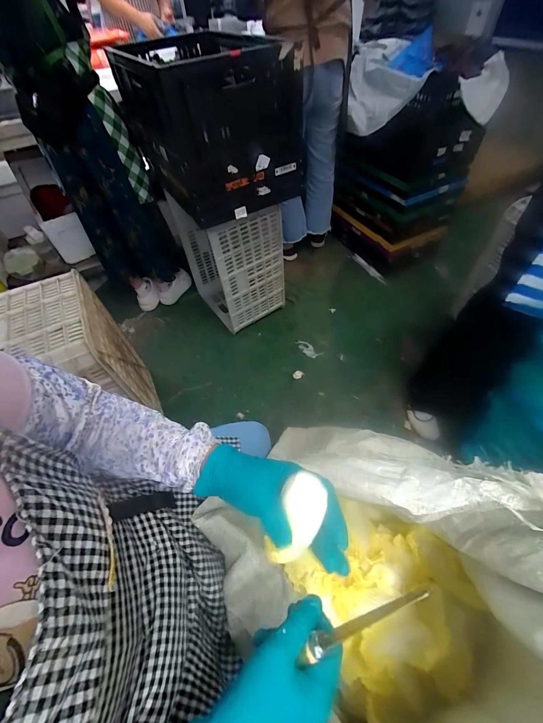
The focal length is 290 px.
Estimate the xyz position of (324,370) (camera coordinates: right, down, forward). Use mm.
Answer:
(254, 45, 1402)

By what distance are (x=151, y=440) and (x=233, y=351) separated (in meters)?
1.182

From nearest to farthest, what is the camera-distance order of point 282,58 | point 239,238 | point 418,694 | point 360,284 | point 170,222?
point 418,694
point 282,58
point 239,238
point 170,222
point 360,284

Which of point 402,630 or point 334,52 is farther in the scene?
point 334,52

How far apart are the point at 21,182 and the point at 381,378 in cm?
230.5

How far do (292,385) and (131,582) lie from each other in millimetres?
1092

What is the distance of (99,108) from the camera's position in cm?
108.3

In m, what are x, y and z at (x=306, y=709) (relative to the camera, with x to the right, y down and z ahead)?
(0.028, 0.276, 0.230)

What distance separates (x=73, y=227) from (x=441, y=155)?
78.12 inches

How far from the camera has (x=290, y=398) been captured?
1332mm

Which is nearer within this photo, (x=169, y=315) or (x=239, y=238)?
(x=239, y=238)

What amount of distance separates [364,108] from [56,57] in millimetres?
1438

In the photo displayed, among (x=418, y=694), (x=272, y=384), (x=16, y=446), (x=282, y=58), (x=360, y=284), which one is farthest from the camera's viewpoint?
(x=360, y=284)

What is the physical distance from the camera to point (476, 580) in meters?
0.356

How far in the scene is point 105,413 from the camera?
0.338m

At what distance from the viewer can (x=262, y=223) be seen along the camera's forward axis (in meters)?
1.236

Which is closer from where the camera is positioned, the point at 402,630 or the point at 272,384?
the point at 402,630

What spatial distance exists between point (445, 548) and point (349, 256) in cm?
188.2

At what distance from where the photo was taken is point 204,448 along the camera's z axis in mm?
334

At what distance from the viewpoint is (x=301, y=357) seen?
1.476 metres

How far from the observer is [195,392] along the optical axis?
4.421 ft

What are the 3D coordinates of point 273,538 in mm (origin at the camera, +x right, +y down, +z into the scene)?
(2, 159, 260)

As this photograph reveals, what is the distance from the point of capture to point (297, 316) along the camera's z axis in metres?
1.603
